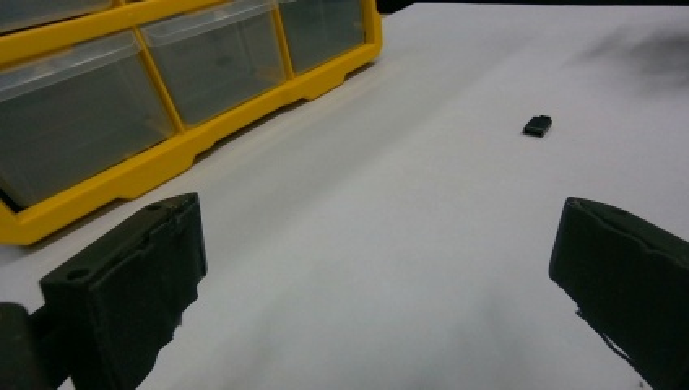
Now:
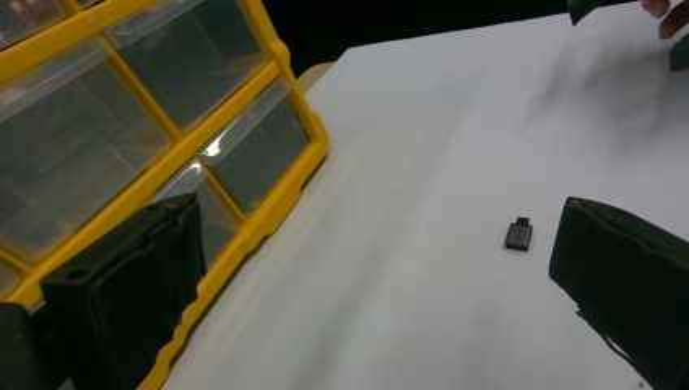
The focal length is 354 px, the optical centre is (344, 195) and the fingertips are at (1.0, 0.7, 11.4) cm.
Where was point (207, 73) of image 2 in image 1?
out of view
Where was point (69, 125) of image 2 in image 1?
out of view
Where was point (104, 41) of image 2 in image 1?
out of view
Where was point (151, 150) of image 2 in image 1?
out of view
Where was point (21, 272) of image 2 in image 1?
out of view
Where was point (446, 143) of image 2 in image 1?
[488, 69]
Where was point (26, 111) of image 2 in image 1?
out of view
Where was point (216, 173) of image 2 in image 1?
[283, 13]
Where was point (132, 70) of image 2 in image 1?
out of view
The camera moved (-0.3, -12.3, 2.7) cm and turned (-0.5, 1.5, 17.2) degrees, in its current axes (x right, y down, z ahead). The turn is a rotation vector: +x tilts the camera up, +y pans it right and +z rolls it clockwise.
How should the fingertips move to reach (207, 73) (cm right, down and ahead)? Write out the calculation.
Same point in image 1: out of view, so can't triangulate
Estimated depth: about 27.9 cm
Right of the camera = (x - centre x) * depth / focal length = (207 - 344) * 27.9 / 354 = -10.8 cm
Down from the camera = (y - centre y) * depth / focal length = (73 - 195) * 27.9 / 354 = -9.6 cm
Offset = (right, down, depth) - fingertips = (-10.8, -9.6, 27.9) - (1.0, 0.7, 11.4) = (-11.8, -10.3, 16.5) cm
Is that point where the fingertips would close? no
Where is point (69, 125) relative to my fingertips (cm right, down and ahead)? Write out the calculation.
Same point in image 1: out of view, so can't triangulate
Estimated depth: about 21.0 cm
Right of the camera: about -16.5 cm
Down from the camera: about -4.2 cm
Offset = (right, down, depth) - fingertips = (-16.5, -4.2, 21.0) - (1.0, 0.7, 11.4) = (-17.5, -4.9, 9.6) cm
Is that point where the fingertips would close? no
